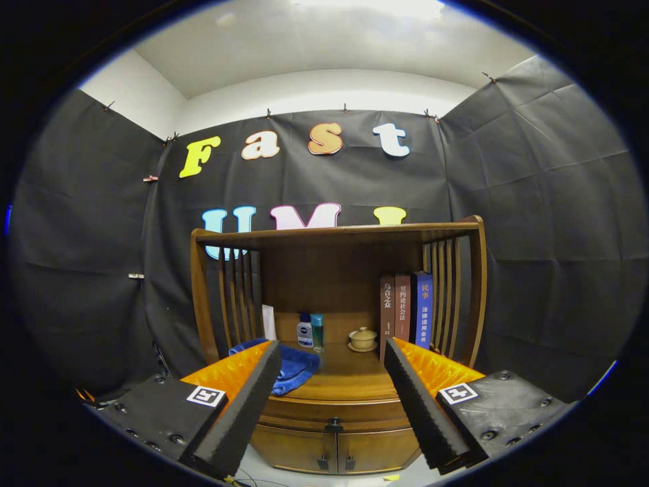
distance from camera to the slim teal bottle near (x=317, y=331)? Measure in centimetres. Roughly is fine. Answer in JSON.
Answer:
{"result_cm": 60}
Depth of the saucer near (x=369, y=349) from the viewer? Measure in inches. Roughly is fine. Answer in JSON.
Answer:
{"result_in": 22}
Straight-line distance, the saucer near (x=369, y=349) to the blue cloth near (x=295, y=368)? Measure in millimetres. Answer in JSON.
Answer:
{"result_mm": 246}
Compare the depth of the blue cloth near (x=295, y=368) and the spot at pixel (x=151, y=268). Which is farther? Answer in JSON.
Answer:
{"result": "spot at pixel (x=151, y=268)"}
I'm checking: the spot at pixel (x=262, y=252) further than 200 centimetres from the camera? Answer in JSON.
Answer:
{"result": false}
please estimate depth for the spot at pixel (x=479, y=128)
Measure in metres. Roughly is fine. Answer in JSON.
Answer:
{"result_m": 0.84}
